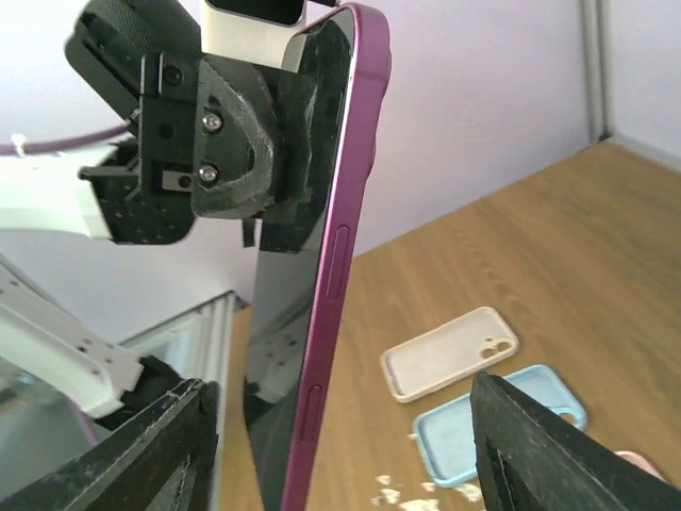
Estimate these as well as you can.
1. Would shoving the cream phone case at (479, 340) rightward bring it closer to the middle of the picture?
no
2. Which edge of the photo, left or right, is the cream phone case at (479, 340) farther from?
left
